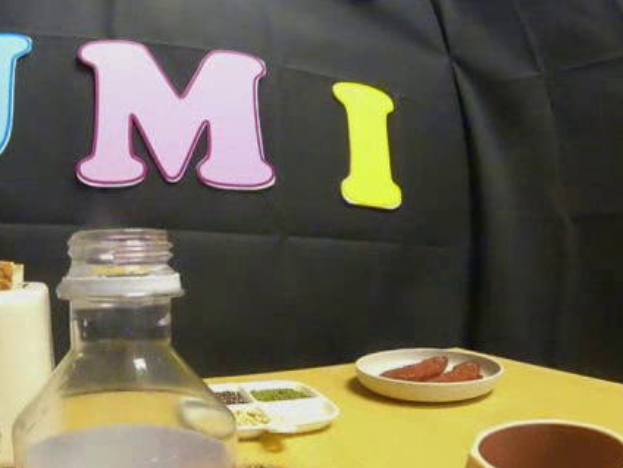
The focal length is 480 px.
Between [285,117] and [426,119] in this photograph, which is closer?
[285,117]

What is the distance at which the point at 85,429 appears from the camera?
0.095 metres

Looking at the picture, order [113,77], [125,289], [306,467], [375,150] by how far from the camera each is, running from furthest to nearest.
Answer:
[375,150]
[113,77]
[306,467]
[125,289]

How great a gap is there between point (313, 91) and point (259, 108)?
5.91 inches

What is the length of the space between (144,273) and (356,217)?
2.824ft

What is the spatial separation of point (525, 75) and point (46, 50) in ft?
3.695

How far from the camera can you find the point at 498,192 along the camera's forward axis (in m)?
1.201

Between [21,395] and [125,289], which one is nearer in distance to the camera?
[125,289]

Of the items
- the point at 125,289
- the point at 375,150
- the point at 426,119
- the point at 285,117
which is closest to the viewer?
the point at 125,289

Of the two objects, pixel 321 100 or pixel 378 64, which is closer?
pixel 321 100

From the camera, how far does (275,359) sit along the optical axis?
32.20 inches

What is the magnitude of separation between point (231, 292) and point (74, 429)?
0.694 meters

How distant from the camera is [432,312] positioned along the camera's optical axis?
1073 millimetres

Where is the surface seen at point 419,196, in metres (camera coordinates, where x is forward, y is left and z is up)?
(1.090, -0.253, 0.100)

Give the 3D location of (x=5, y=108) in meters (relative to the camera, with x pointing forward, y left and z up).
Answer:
(0.613, 0.449, 0.242)

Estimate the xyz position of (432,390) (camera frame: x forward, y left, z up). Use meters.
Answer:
(0.528, -0.153, -0.198)

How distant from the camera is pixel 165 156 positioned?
75.1 cm

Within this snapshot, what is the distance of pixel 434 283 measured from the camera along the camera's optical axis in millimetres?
1084

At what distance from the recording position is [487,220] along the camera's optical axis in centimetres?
120.4

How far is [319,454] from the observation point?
0.385 m

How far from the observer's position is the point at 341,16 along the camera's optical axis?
3.520 feet

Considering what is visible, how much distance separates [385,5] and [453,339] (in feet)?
3.254

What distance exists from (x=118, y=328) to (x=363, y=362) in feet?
1.954
